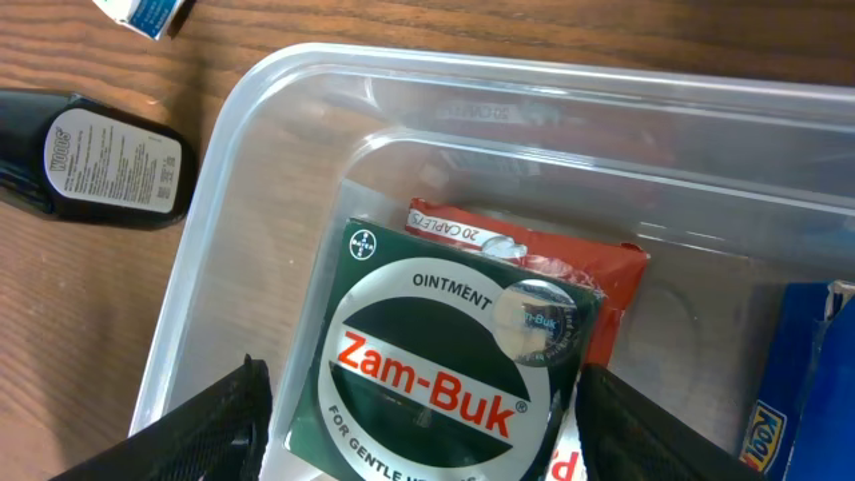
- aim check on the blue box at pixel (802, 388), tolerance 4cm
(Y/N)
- N.
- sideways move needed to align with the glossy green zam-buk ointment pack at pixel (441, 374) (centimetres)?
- Right 0.4cm.
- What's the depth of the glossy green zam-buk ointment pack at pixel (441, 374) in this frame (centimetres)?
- Approximately 9.6cm.
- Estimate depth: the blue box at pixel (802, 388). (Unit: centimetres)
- Approximately 10.5cm.
